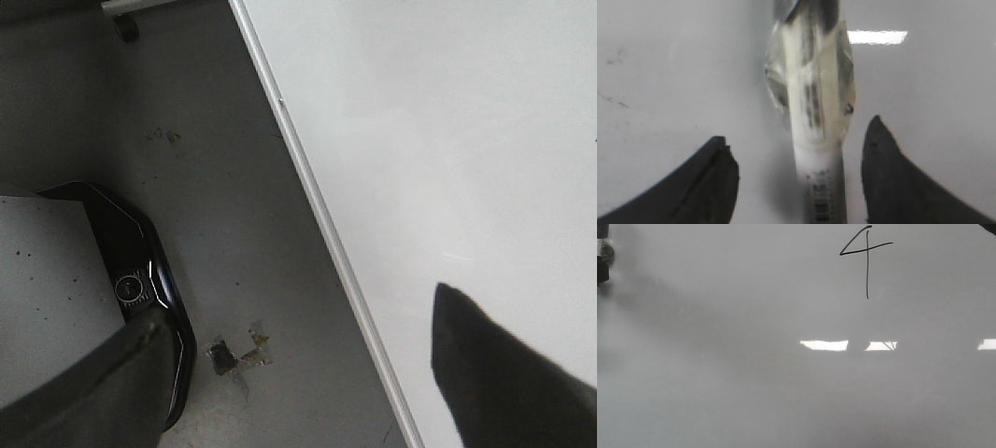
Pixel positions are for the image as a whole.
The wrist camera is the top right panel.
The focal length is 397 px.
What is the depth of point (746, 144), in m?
0.14
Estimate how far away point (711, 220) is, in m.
0.10
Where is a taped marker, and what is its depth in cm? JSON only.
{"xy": [809, 92], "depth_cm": 10.8}
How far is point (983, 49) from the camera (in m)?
0.15
